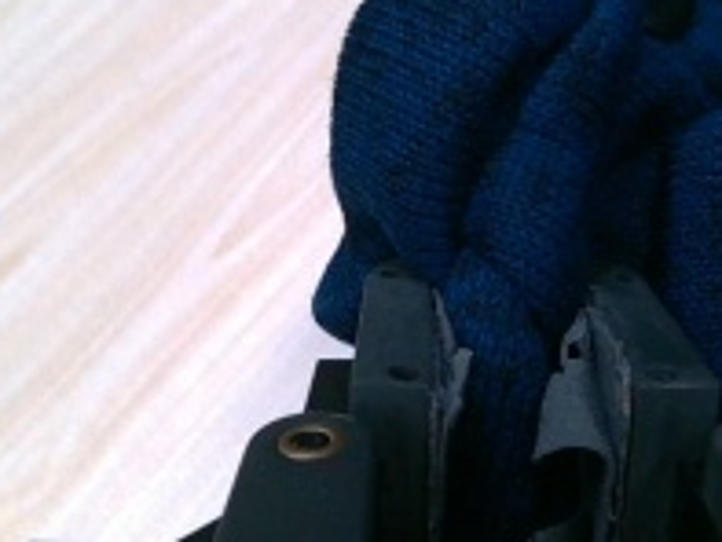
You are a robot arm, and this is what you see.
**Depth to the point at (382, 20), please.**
88 millimeters.

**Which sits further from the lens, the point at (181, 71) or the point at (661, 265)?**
The point at (181, 71).

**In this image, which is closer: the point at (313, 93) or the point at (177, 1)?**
The point at (313, 93).

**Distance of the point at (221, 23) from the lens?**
275 millimeters.

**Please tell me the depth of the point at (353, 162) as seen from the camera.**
92 millimeters.

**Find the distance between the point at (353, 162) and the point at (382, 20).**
16 millimeters.

